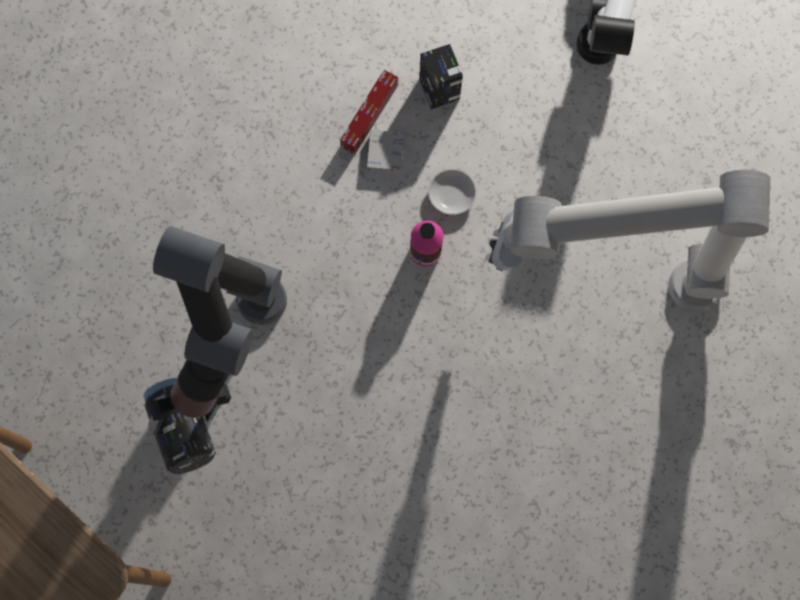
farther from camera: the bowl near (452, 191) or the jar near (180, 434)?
The bowl.
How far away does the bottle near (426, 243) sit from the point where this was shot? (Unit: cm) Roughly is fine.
249 centimetres.
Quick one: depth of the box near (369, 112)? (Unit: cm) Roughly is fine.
264 centimetres.
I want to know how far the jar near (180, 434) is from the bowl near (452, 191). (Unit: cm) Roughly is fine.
81 centimetres.
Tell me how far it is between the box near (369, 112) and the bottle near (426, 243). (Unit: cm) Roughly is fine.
33 centimetres.
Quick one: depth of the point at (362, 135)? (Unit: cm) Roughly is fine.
263 centimetres.
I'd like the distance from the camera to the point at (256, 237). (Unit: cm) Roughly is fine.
262 centimetres.
